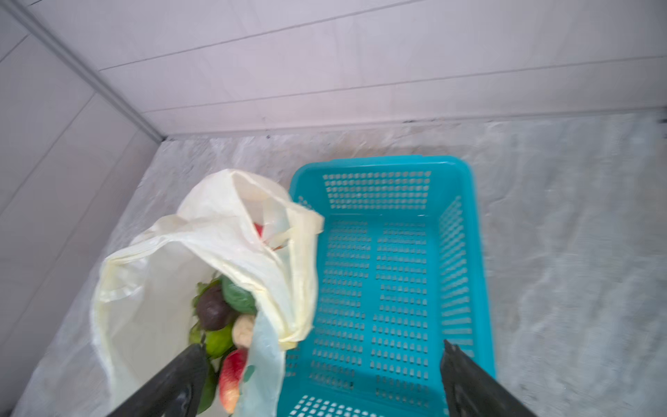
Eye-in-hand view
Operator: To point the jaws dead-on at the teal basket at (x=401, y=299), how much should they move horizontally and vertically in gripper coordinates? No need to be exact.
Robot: 0.11 metres right and 0.18 metres down
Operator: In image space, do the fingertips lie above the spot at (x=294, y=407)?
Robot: yes
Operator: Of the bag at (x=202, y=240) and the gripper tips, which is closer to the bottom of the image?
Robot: the gripper tips
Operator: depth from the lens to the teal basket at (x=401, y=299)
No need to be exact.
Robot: 0.36 metres
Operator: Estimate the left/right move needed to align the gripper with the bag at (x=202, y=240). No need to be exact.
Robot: 0.11 metres left
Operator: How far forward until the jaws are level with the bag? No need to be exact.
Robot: 0.12 metres
